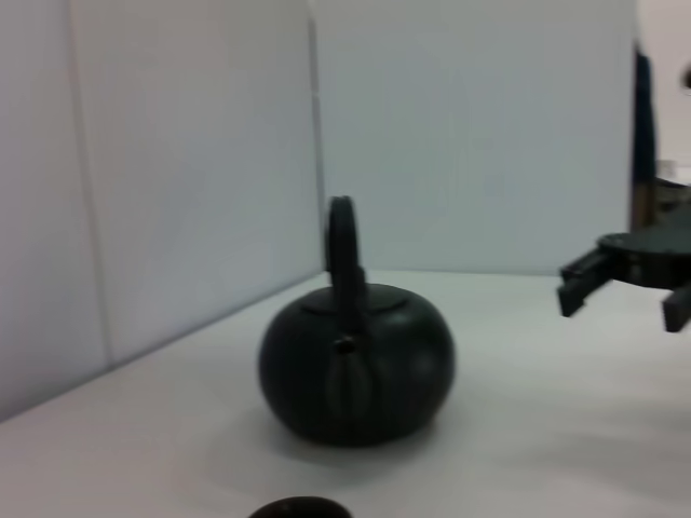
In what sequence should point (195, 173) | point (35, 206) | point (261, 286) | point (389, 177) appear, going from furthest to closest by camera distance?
point (389, 177) → point (261, 286) → point (195, 173) → point (35, 206)

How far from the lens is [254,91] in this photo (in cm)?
75.5

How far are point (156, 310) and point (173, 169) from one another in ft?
0.458

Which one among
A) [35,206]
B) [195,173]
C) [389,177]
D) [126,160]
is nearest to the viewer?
[35,206]

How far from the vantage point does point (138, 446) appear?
18.18 inches

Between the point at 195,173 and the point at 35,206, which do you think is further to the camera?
the point at 195,173

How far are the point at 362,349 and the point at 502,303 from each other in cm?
41.3

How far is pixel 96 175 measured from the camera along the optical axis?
22.67 inches

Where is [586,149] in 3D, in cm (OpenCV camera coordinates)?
(29.7, -13.4, 79.2)

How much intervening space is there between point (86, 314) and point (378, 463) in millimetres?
305

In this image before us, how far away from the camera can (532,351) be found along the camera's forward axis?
1.961 feet

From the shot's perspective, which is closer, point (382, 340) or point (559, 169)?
point (382, 340)

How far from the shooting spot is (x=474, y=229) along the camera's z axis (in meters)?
0.878

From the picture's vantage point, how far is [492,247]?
873mm

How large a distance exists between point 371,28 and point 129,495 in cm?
68.1

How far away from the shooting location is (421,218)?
2.977 ft

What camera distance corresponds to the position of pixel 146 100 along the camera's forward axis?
0.618 m

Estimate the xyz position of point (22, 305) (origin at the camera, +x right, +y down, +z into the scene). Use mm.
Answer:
(-249, 35, 523)

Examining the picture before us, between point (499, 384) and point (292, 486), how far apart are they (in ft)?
0.679

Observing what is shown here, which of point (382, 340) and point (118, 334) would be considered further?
point (118, 334)

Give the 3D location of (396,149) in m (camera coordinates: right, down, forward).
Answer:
(0.080, -0.154, 0.898)

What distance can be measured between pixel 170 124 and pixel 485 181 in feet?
1.356

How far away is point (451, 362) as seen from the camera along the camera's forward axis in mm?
427
